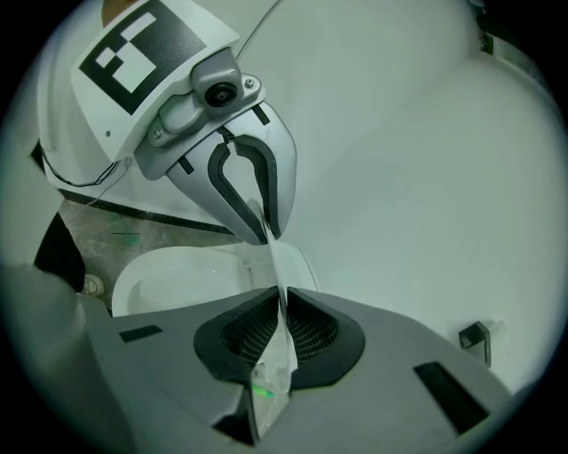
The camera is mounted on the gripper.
> camera to point (386, 170) distance pls
53 cm
> What's the length of the vector from point (168, 270) to point (203, 248)?
13 cm
> Which has more distance from the camera: point (203, 248) or point (168, 270)?
point (203, 248)
> What's the distance to point (163, 196) from the camera position?
57 cm
> Point (198, 291) from point (163, 196), distance?
57 cm
> Depth estimate for point (198, 291), please.
33 cm
> Depth of point (164, 230) from the viewer?
67 cm
